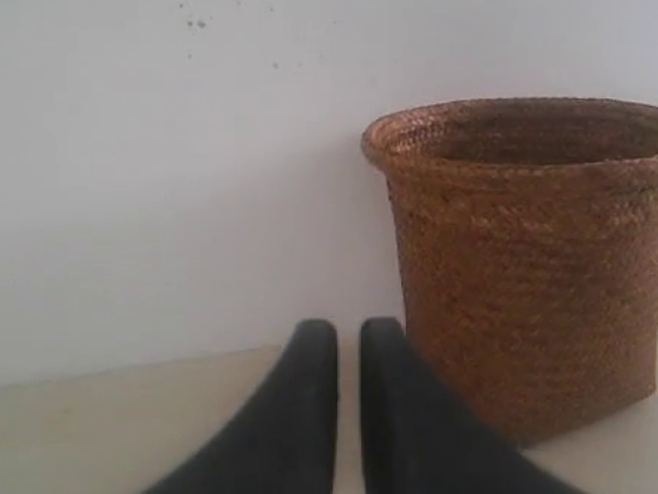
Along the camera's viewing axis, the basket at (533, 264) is 50.3 cm out.
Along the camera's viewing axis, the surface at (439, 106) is 66.2 cm out.
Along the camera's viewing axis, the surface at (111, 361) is 71.1 cm out.
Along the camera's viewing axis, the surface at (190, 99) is 63.4 cm out.
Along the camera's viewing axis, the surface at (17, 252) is 65.7 cm out.
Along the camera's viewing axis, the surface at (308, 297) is 72.5 cm out.
